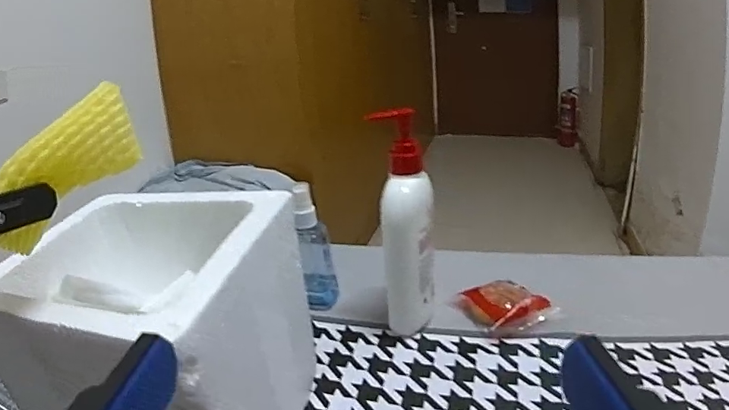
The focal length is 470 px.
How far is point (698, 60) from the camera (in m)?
1.127
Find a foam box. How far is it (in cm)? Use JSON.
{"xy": [216, 333], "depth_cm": 20.4}
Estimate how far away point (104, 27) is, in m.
1.273
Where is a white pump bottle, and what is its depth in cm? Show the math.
Position in the image: (409, 250)
Edge pixels: (378, 224), (433, 219)
Size in the image = sqrt((433 - 378)**2 + (224 - 219)**2) = 55 px
Actual size ~ 4.6 cm
Distance from the camera = focal length * actual size / size in the image = 470 * 4.6 / 55 = 39.3 cm
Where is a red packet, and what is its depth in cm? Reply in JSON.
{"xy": [508, 304], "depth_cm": 40.3}
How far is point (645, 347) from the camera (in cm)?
35.0
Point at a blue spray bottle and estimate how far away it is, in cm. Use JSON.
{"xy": [314, 257], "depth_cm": 45.1}
